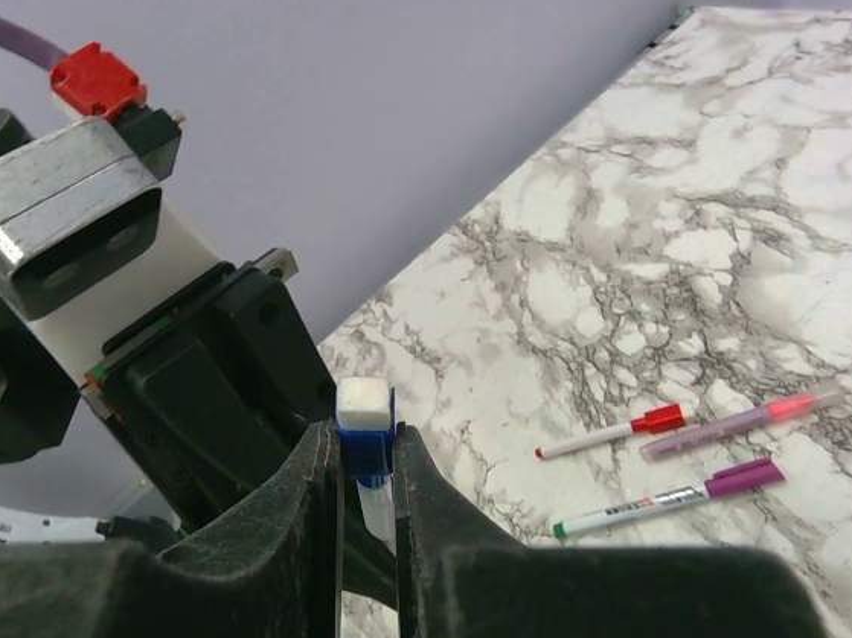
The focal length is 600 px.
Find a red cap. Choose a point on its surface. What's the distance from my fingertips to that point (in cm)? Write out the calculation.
Where the fingertips would meet: at (368, 440), depth ≈ 14.9 cm
Red cap: at (663, 419), depth ≈ 40.0 cm
Forward = object depth − fingertip depth = 40.0 − 14.9 = 25.1 cm
Right of the fingertips ≈ 18.9 cm
Down from the fingertips ≈ 1.9 cm
Straight-line distance = √(forward² + right² + down²) = √(25.1² + 18.9² + 1.9²) = 31.5 cm
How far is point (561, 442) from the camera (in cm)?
44.2
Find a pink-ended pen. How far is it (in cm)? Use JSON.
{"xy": [829, 395], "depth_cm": 35.1}
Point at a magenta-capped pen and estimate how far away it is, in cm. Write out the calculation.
Position in the image: (758, 472)
Edges: (554, 529), (777, 467)
Size in pixels = √((777 − 554)² + (529 − 467)²) = 231 px
Real size ≈ 13.9 cm
Depth = focal length × real size / size in pixels = 600 × 13.9 / 231 = 36.1 cm
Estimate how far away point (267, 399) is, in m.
0.189
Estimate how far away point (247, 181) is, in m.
0.629
